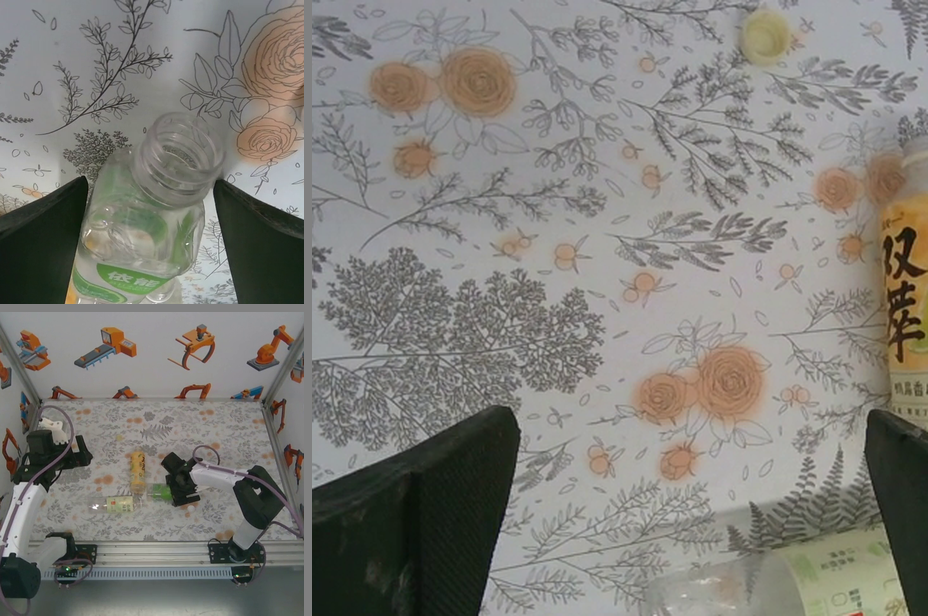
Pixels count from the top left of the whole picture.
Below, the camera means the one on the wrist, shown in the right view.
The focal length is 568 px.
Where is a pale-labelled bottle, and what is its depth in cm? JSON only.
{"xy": [791, 615], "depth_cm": 29.0}
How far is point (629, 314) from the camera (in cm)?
32.8
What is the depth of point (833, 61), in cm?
36.5
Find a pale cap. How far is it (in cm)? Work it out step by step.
Pixel: (767, 31)
Endpoints: (741, 37), (792, 37)
Span in the image = 792 - 741 = 51 px
Physical span ≈ 3.2 cm
Distance = focal length × physical span / span in the image = 568 × 3.2 / 51 = 35.6 cm
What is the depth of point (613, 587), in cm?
32.1
